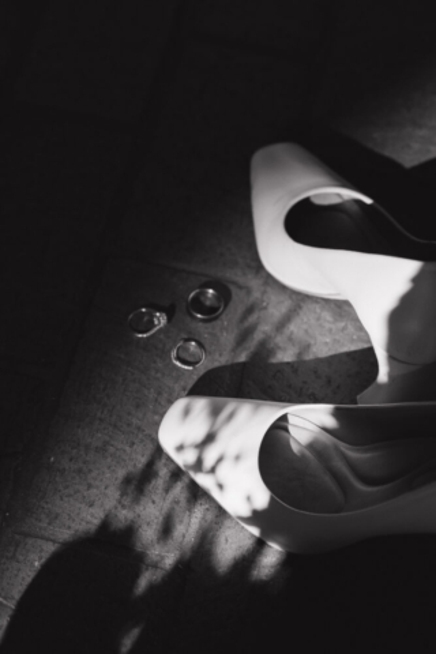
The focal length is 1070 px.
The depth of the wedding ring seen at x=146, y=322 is 23.9 inches.
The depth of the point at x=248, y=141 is 26.3 inches.
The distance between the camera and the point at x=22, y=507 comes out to 22.3 inches.
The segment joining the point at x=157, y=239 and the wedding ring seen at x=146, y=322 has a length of 2.2 inches.
